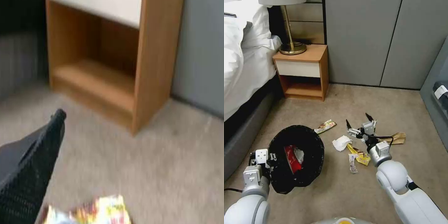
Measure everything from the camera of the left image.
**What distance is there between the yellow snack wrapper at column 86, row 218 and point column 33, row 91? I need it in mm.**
552

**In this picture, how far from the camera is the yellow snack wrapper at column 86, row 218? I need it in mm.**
512

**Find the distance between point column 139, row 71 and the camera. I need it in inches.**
27.6

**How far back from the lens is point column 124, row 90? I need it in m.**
0.870

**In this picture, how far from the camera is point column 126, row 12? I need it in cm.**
66.9

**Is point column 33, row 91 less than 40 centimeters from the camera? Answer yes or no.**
No

